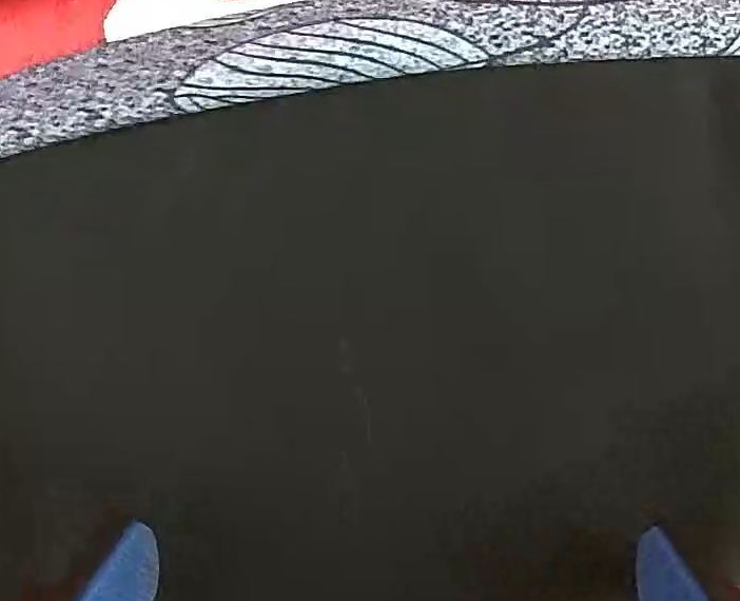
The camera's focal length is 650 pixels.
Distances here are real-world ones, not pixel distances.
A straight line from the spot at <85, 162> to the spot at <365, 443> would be 11 cm long.
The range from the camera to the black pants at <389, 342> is 15 cm.
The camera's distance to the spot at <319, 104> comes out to 17 cm.
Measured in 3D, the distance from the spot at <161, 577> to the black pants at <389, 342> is 8 cm.
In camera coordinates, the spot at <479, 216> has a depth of 16 cm.
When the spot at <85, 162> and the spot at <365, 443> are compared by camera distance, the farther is the spot at <85, 162>.
